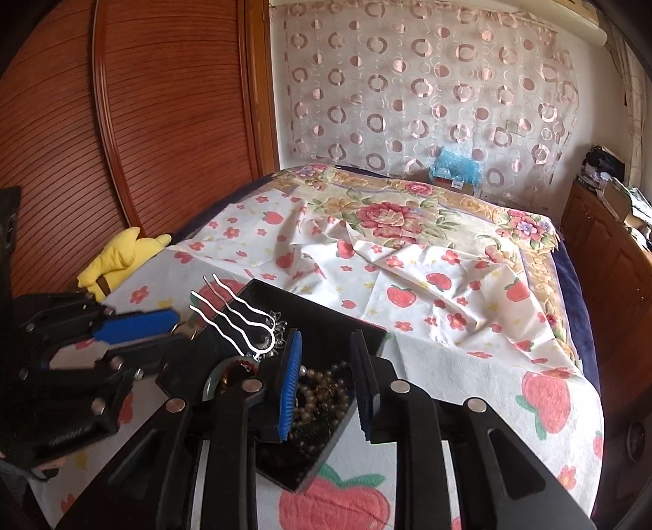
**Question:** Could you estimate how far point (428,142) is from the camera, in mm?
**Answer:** Around 1628 mm.

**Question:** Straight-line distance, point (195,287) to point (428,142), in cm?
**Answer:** ~187.6 cm

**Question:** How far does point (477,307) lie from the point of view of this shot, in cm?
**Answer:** Point (477,307) sits about 58.1 cm away.

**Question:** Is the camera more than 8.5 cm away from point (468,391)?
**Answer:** yes

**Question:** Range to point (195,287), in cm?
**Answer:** Close to 30.4 cm.

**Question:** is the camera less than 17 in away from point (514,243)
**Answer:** no

